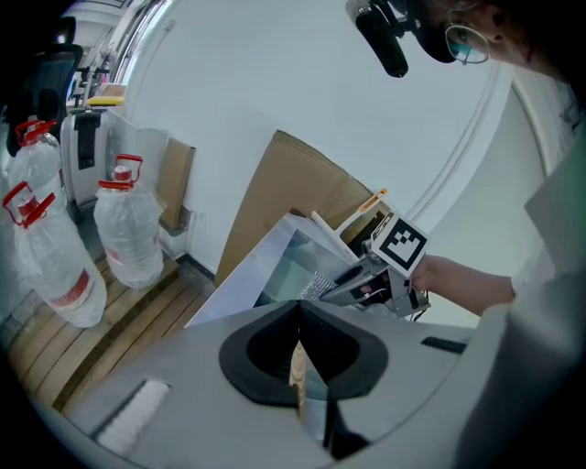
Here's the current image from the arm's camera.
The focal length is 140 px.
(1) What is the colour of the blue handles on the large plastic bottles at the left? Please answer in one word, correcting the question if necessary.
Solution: Red
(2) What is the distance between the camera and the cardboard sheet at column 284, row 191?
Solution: 497 millimeters
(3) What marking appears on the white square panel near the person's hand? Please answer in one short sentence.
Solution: It bears a black square marker with a blocky white pattern inside.
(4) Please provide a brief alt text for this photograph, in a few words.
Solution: Gripper view of a room with water bottles
